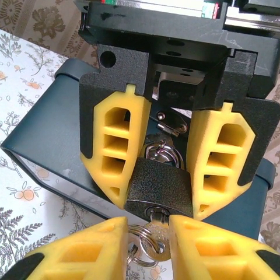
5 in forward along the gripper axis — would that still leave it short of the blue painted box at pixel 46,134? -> No
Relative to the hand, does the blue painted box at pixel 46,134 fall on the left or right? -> The blue painted box at pixel 46,134 lies to the gripper's left.
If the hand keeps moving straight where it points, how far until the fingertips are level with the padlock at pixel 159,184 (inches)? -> Along the tool axis, the padlock at pixel 159,184 sits beyond the tool tip by 0.7 in.
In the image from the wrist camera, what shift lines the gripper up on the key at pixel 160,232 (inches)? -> In the wrist camera view, aligning the jaws with the key at pixel 160,232 takes a move of 0.2 in right and 0.3 in down.
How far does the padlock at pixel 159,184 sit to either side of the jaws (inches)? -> To line the gripper up with the padlock at pixel 159,184, it needs to move 0.2 in right.
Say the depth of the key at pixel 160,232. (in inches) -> The estimated depth of the key at pixel 160,232 from the camera is 3.9 in.
